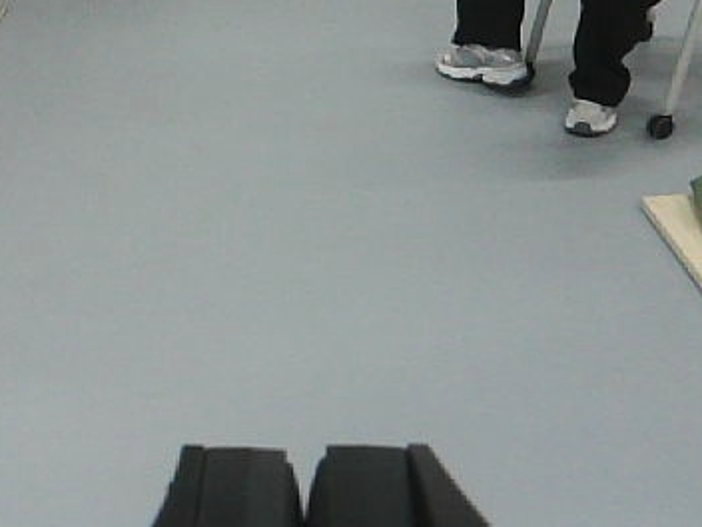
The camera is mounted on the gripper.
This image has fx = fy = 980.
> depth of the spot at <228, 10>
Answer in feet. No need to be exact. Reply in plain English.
Around 10 feet.
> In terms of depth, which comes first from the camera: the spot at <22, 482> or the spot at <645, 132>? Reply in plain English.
That's the spot at <22, 482>.
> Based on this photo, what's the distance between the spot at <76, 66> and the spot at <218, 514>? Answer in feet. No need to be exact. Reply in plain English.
approx 9 feet
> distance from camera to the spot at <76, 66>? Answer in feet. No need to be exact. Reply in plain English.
The spot at <76, 66> sits about 9 feet away.
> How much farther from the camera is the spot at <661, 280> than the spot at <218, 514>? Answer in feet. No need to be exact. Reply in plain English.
6 feet behind.
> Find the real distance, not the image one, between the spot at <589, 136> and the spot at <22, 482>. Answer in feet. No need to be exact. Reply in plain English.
Straight line: 5 feet.
